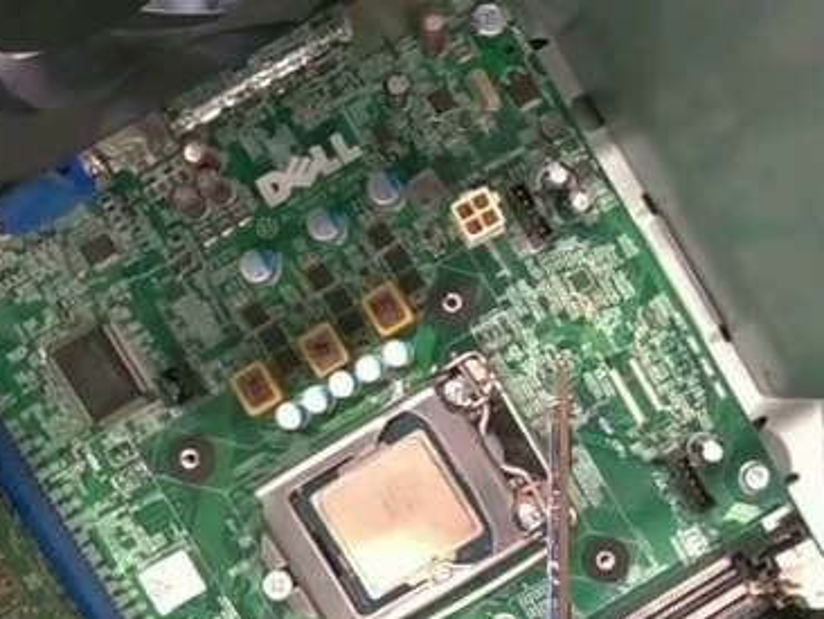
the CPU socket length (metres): 0.07
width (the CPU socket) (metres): 0.05
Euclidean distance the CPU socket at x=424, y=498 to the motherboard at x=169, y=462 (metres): 0.06
